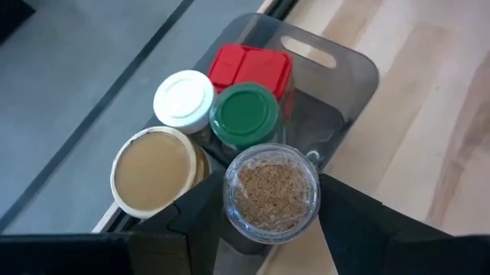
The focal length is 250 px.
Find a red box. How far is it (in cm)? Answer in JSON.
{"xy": [250, 68], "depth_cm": 20.1}
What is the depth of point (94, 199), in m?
1.262
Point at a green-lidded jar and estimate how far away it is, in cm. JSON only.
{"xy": [245, 113], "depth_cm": 15.9}
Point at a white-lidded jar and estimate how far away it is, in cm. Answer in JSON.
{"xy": [184, 97], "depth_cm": 17.1}
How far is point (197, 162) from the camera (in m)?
0.153
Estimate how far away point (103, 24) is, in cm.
170.5
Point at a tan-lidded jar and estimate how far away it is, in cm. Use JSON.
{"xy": [151, 168], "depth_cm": 15.6}
